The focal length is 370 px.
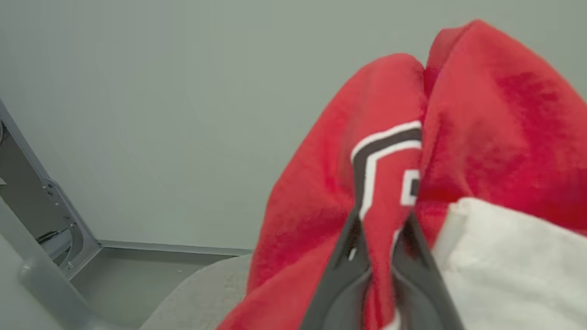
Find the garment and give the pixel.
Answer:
(513, 121)

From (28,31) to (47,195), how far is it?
1.128 feet

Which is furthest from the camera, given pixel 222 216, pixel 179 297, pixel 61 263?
pixel 61 263

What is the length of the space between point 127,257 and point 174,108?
0.42m

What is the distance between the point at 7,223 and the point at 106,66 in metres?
0.26

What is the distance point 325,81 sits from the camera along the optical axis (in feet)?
1.68

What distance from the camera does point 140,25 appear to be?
0.56 meters

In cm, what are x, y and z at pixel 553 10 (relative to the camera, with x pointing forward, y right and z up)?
(37.4, 28.9, 17.6)

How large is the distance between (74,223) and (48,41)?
38.5 centimetres

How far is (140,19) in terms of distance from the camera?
21.63 inches

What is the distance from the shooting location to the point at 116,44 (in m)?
0.58

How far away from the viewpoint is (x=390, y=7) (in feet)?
1.42

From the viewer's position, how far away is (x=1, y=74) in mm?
679

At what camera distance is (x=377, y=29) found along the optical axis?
452 mm

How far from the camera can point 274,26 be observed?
0.49 metres

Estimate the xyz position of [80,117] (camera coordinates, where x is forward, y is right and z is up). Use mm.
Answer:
(684, -343, 76)

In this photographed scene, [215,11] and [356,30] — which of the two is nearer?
[356,30]

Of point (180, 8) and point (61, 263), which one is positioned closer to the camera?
point (180, 8)
